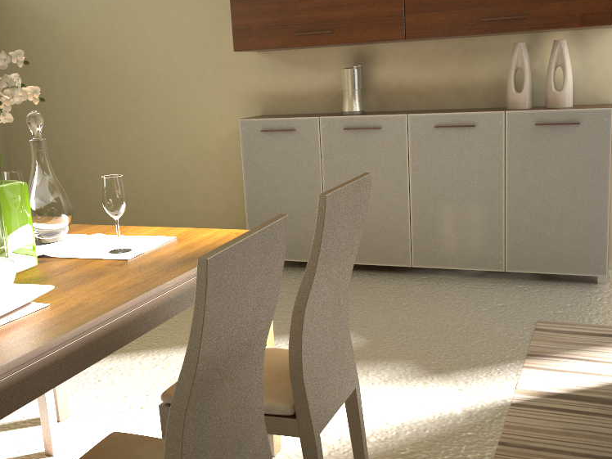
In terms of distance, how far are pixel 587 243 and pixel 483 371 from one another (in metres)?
1.46

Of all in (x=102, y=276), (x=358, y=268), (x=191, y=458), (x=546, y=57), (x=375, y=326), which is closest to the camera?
(x=191, y=458)

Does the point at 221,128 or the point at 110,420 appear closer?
the point at 110,420

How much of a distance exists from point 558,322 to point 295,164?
197 centimetres

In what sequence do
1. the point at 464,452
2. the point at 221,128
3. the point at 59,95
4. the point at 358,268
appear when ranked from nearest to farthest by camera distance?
1. the point at 464,452
2. the point at 358,268
3. the point at 221,128
4. the point at 59,95

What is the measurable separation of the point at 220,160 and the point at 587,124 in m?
2.58

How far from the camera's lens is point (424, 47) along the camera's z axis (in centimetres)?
462

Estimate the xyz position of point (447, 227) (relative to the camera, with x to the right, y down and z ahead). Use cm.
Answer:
(88, -2, 447)

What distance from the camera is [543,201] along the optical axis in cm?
422

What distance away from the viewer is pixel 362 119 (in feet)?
14.9

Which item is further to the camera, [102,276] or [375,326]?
[375,326]

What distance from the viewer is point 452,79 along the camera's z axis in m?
4.60

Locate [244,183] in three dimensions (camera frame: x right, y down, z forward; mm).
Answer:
(-420, -312, 4945)

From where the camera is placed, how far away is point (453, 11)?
418 cm

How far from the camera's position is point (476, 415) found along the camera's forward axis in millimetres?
2728

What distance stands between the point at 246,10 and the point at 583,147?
2248 millimetres

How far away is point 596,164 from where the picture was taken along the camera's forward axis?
406cm

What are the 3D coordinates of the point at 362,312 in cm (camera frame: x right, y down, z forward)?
(31, 45, 397)

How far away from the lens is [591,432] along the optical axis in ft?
8.34

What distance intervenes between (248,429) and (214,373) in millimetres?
274

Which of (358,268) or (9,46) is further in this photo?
(9,46)

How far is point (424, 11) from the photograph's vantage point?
4242mm

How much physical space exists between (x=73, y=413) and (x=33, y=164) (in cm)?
113
